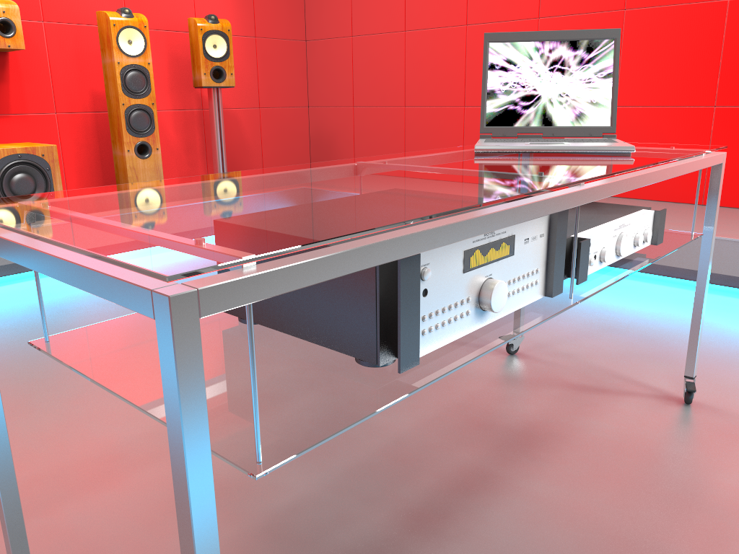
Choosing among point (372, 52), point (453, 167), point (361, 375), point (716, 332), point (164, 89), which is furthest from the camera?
point (372, 52)

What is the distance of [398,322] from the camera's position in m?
0.75

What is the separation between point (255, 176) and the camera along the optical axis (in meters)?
1.08

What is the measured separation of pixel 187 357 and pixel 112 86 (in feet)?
11.3

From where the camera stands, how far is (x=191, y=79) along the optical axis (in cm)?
434

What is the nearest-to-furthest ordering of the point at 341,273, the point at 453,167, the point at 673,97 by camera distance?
1. the point at 341,273
2. the point at 453,167
3. the point at 673,97

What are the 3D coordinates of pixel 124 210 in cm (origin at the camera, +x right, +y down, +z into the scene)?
(-29, -8, 77)

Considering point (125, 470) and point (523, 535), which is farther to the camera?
point (125, 470)

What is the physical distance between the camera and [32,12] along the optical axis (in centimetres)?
355

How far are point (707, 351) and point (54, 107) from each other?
358 cm

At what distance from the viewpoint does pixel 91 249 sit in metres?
0.57

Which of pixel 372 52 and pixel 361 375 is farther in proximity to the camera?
pixel 372 52

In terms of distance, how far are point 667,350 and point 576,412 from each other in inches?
24.0

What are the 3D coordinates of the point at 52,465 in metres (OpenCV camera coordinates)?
(-0.74, 0.44, 1.49)

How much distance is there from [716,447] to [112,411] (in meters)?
1.55

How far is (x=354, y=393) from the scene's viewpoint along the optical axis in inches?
29.7

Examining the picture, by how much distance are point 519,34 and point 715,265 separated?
5.07 ft

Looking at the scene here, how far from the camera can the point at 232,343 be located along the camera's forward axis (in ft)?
3.01

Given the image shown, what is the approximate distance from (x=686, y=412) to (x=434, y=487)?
772mm

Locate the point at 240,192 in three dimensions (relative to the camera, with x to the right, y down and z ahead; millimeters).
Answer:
(-180, -118, 895)

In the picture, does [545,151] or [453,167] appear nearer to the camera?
[453,167]

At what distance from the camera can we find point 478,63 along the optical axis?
4.06m

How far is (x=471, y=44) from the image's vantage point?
406cm
